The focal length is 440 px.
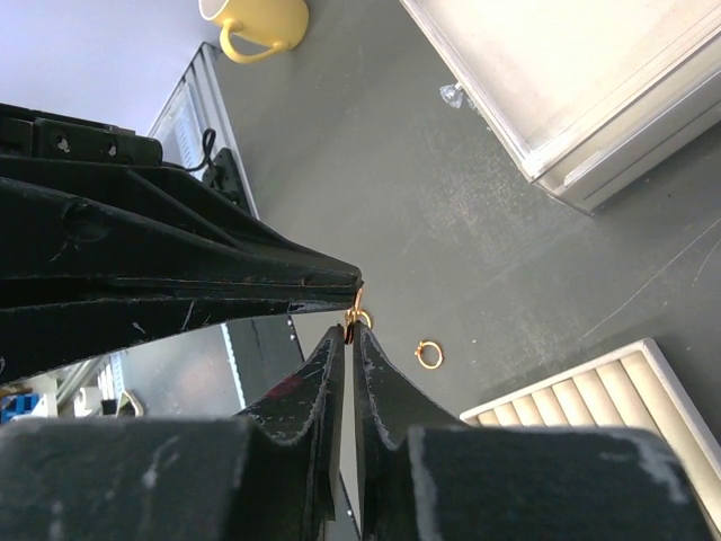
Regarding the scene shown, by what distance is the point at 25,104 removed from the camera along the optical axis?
2.230 feet

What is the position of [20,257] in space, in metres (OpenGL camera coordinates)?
(-0.070, 0.003, -0.090)

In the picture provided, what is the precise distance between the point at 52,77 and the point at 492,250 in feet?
2.33

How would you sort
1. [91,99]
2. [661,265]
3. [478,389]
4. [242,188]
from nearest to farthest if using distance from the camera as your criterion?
[661,265]
[478,389]
[242,188]
[91,99]

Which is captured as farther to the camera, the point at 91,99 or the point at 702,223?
the point at 91,99

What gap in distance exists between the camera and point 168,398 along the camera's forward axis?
26.59 inches

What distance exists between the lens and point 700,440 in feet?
0.75

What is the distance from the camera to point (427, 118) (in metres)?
0.39

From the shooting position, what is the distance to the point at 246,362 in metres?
0.54

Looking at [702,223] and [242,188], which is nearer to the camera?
[702,223]

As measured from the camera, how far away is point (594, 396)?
0.894 feet

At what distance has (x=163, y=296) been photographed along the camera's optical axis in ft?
0.37

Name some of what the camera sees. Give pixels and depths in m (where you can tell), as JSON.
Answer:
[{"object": "yellow cup", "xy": [254, 21], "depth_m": 0.471}, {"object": "tiny gold ring", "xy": [358, 313]}, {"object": "small clear stone", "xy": [453, 95]}]

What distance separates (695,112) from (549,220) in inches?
4.24

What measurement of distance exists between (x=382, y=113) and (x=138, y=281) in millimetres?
366

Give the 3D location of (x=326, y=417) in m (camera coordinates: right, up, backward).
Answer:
(-0.006, -0.025, -0.076)

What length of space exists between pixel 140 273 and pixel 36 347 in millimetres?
27

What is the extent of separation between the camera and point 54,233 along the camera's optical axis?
93 mm
